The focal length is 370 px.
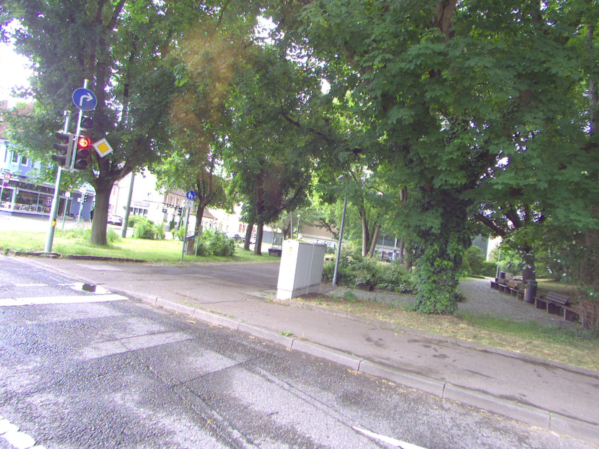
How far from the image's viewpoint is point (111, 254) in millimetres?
13265

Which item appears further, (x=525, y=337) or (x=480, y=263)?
(x=480, y=263)

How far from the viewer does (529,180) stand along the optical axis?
6.32 metres

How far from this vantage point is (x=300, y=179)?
24830mm

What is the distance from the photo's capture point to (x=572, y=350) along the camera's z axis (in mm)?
6403

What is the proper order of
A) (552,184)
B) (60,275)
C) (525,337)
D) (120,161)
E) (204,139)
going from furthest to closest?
1. (120,161)
2. (204,139)
3. (60,275)
4. (525,337)
5. (552,184)

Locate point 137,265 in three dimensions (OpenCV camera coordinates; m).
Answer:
(-5.38, 1.31, 12.50)

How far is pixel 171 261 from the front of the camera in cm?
1503

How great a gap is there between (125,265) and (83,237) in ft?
31.8

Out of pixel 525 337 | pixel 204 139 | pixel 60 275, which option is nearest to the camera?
pixel 525 337

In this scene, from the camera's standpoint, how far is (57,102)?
1363 centimetres

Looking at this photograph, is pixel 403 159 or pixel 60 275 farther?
pixel 60 275

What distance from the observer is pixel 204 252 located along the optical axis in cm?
1952

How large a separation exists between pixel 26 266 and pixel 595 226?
11.5 meters

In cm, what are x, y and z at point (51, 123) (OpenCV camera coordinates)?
(-925, -363, 1437)

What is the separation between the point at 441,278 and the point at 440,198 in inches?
72.5

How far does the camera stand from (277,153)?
1395cm

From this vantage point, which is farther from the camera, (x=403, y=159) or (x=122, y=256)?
(x=122, y=256)

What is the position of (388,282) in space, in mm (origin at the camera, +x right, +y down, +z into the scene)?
(3760, 2366, 15430)

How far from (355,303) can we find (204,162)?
745cm

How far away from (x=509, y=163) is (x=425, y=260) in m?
2.84

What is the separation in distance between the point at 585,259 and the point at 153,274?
10556 millimetres

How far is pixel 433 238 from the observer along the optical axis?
838cm
